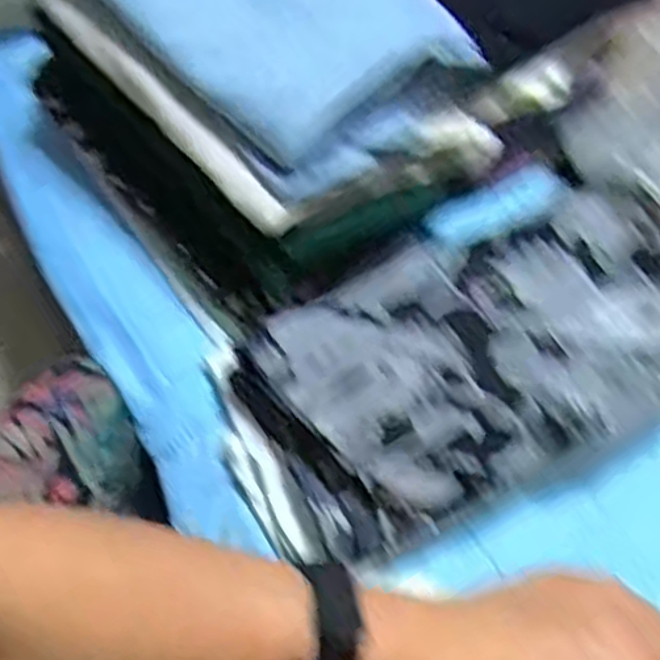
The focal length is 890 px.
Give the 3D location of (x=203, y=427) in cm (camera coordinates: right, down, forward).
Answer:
(-9.2, 7.0, 63.3)

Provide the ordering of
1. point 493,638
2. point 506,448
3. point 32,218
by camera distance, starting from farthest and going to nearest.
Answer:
point 32,218, point 506,448, point 493,638

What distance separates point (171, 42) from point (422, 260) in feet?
0.73

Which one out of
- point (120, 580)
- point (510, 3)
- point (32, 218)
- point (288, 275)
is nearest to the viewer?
point (120, 580)

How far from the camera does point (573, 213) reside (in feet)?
2.28

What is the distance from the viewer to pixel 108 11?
1.915ft

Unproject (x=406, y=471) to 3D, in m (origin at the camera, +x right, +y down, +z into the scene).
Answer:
(0.043, 0.082, 0.526)

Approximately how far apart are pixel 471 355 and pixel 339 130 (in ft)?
0.53

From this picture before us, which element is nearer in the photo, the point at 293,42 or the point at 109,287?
the point at 293,42

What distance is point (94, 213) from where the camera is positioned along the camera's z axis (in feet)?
2.28

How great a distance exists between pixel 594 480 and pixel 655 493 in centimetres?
4.1

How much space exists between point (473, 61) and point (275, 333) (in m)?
0.21

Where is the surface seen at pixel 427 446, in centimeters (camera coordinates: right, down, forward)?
(5.5, 6.7, 52.7)

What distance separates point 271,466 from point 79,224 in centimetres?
26.8

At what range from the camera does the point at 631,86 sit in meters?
0.69

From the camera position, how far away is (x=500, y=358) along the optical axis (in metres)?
0.57

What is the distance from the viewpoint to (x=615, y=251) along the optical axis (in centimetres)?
67.0

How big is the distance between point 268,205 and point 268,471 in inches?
6.78

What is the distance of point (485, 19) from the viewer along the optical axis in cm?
83.1

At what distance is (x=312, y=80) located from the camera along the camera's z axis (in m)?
0.56

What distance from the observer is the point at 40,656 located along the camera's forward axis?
315 millimetres

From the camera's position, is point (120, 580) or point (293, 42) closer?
point (120, 580)

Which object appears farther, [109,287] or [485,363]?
[109,287]
